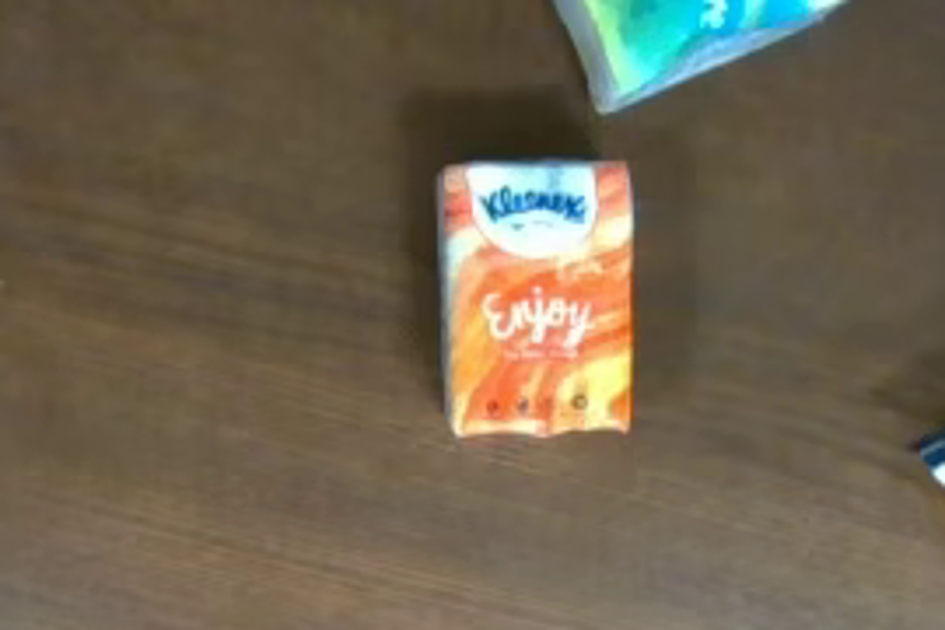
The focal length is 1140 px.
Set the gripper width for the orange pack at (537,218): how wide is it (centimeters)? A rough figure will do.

5

